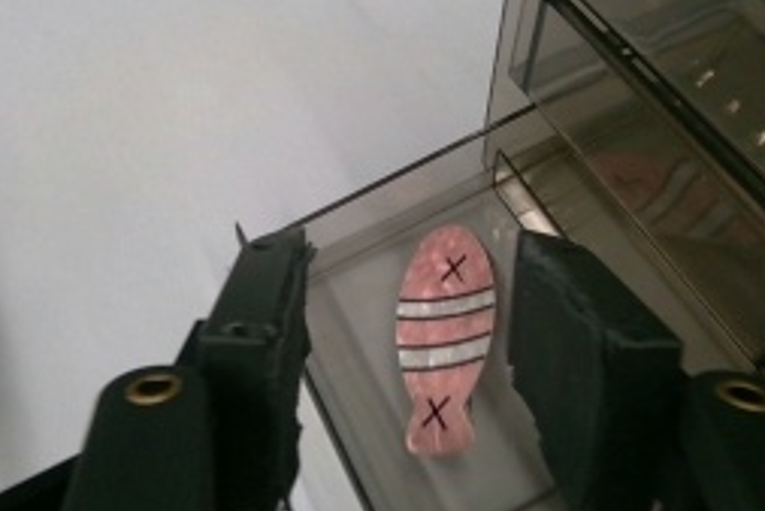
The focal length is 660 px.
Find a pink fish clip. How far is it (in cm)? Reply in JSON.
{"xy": [445, 337], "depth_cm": 15.5}
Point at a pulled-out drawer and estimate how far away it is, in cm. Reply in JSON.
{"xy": [491, 506], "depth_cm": 14.4}
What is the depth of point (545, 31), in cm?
13.6
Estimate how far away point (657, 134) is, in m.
0.119
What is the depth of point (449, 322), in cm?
15.8
